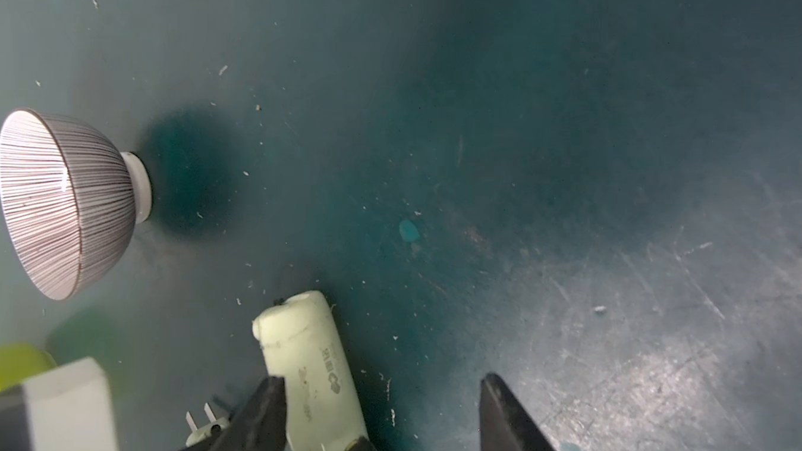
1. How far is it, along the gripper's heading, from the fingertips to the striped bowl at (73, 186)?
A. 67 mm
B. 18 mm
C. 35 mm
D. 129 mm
D. 129 mm
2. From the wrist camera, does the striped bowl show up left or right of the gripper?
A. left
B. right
A. left
